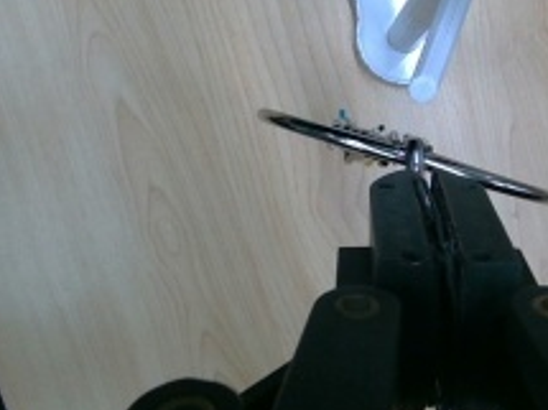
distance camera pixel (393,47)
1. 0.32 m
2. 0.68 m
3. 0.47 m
1
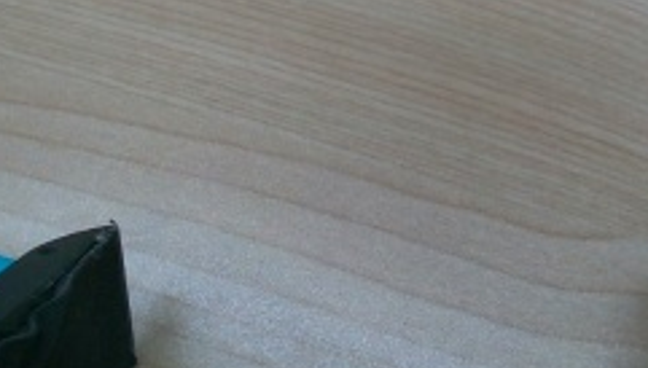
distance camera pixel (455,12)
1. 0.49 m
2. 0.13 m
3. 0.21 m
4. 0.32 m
2
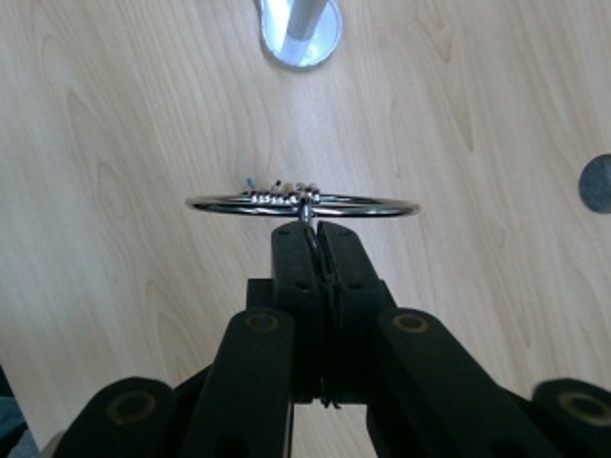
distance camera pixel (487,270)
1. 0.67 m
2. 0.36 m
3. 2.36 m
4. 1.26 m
2
